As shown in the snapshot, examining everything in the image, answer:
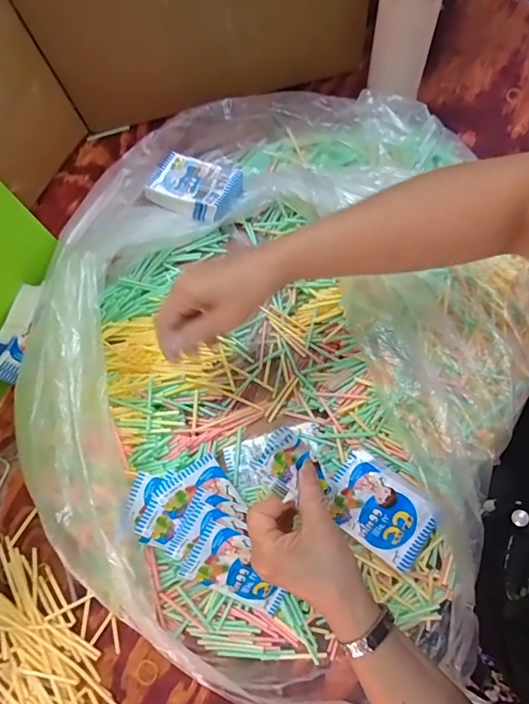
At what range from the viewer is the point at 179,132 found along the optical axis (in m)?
0.616

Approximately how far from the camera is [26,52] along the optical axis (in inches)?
21.14

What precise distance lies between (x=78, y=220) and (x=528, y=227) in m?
0.465

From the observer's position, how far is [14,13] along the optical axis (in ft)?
1.687

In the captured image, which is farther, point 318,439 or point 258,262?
point 318,439

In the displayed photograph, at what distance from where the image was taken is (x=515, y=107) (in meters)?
0.611

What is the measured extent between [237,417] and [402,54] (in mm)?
479

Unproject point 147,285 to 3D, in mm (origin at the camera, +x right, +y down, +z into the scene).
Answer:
(-138, -76, 557)

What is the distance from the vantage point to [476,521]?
0.389m

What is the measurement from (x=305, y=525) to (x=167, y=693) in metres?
0.262

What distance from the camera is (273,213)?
0.581m

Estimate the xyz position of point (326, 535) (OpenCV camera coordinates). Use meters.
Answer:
(0.047, 0.142, 0.329)

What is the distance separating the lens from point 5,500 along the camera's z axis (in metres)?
0.509

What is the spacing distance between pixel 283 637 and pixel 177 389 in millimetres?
283

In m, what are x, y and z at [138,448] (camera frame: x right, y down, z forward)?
(-0.130, 0.103, 0.468)

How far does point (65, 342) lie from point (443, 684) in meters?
0.410

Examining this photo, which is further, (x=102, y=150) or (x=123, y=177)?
(x=102, y=150)

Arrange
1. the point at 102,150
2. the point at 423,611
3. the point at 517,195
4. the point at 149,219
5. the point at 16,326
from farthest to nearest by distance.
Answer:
the point at 102,150, the point at 149,219, the point at 16,326, the point at 423,611, the point at 517,195

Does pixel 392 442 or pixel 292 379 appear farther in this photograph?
pixel 292 379

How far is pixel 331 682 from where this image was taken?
0.403 metres

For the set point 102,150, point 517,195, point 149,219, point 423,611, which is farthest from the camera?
point 102,150

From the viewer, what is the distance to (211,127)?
607 mm

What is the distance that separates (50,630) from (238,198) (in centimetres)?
52.3
